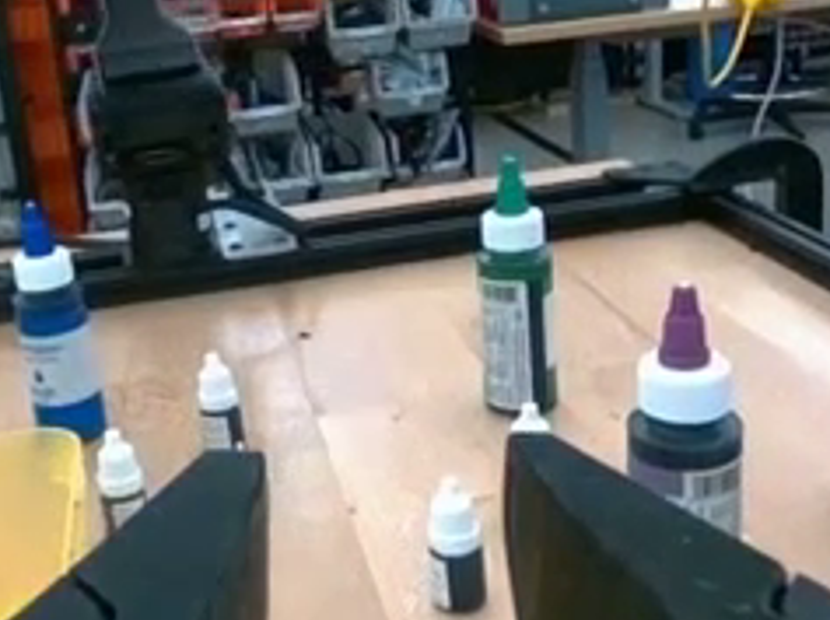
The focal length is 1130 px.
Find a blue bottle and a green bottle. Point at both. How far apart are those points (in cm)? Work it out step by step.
Blue bottle: at (50, 306), depth ≈ 54.5 cm
Green bottle: at (509, 260), depth ≈ 51.1 cm
Difference across the image ≈ 21.6 cm
Depth difference = 54.5 - 51.1 = 3.4 cm
Total distance = √(difference across the image² + depth difference²) = √(21.6² + 3.4²) = 21.9 cm
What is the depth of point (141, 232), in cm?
74.8
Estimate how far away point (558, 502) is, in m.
0.089
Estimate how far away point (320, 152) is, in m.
2.445
